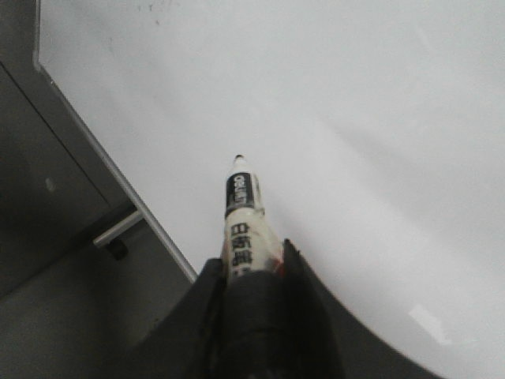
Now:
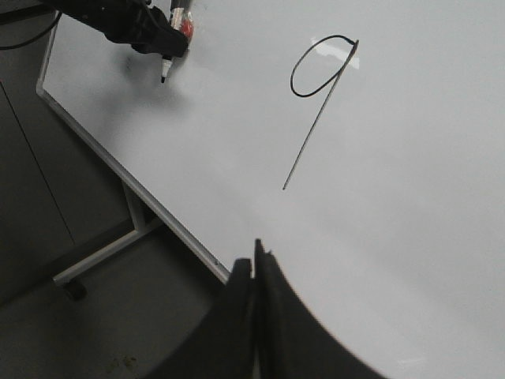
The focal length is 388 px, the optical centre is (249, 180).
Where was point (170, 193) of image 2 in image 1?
[166, 210]
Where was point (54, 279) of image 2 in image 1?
[95, 241]
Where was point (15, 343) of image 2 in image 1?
[64, 300]
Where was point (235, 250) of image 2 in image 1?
hidden
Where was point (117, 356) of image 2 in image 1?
[158, 316]
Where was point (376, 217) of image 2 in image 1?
[406, 311]
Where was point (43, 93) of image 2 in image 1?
[40, 69]
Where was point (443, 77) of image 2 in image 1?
out of view
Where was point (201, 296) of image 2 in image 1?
hidden
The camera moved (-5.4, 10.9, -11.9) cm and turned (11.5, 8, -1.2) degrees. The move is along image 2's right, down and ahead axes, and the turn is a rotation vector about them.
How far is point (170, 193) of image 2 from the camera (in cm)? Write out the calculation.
Match in image 1: (166, 210)
Lens distortion: small
With the camera's turn undone = (166, 210) rotated by (-11.5, -8, 1.2) degrees = (101, 291)
Shift in y = 291 - 193 = 98 px
Pixels from centre = 291 - 180 = 111 px
Depth = (focal length * move down - pixels from centre * move ahead) / shift = (388 * 10.9 - 111 * (-11.9)) / 98 = (4229.2 - (-1320.9)) / 98 = 5550.1 / 98 = 56.6 cm
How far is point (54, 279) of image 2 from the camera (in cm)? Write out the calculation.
Match in image 1: (95, 241)
Lens distortion: small
With the camera's turn undone = (95, 241) rotated by (-11.5, -8, 1.2) degrees = (15, 328)
Shift in y = 328 - 279 = 49 px
Pixels from centre = 328 - 180 = 148 px
Depth = (focal length * move down - pixels from centre * move ahead) / shift = (388 * 10.9 - 148 * (-11.9)) / 49 = (4229.2 - (-1761.2)) / 49 = 5990.4 / 49 = 122.3 cm
